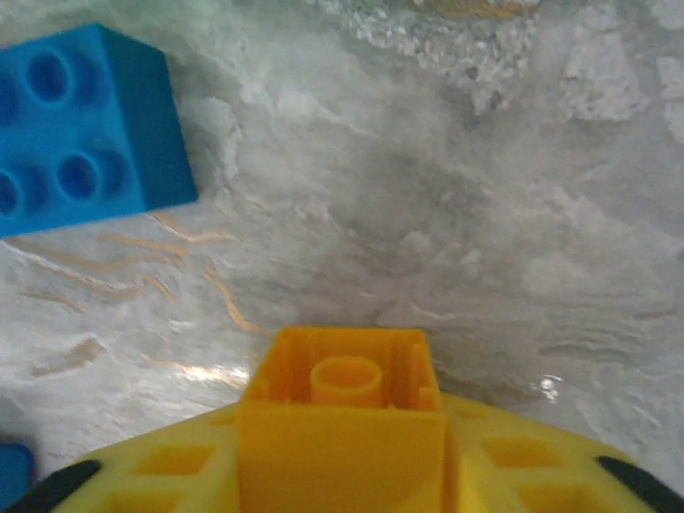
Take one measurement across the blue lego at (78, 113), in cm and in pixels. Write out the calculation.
Real size ≈ 3.1 cm
Opposite edges: (63, 32), (99, 220)
Size in pixels = √((99 − 63)² + (220 − 32)²) = 191 px
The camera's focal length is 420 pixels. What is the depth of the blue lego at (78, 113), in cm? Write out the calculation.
Distance from the camera = focal length × real size ÷ size in pixels = 420 × 3.1 ÷ 191 = 6.8 cm
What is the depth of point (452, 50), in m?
0.077
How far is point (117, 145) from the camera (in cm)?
7.2
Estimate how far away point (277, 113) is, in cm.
8.5
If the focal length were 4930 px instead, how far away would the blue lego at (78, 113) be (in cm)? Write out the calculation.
Distance from the camera = focal length × real size ÷ size in pixels = 4930 × 3.1 ÷ 191 = 80.0 cm
